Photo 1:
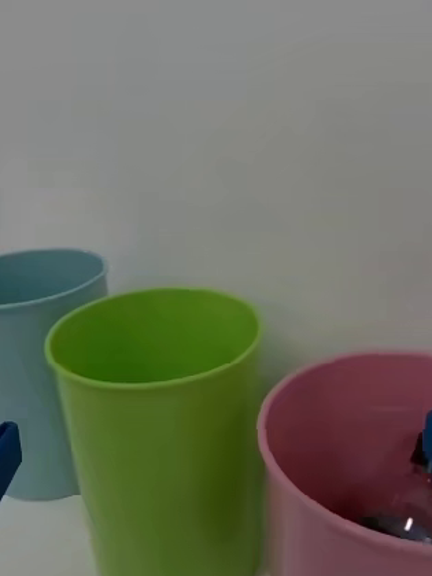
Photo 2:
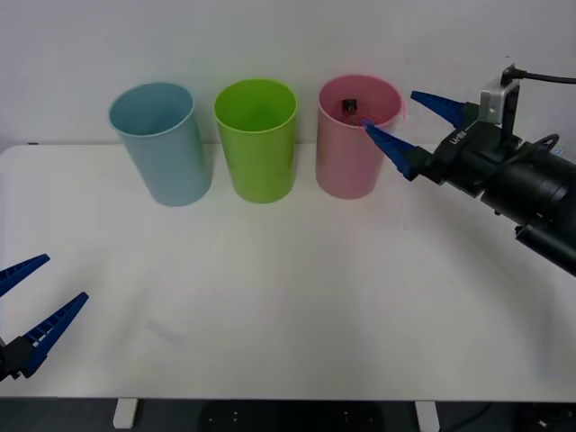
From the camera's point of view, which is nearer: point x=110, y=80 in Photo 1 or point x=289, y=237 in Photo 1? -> point x=289, y=237 in Photo 1
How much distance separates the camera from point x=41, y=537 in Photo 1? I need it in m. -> 0.515
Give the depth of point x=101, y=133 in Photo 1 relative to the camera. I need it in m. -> 0.595
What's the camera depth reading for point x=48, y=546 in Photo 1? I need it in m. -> 0.504
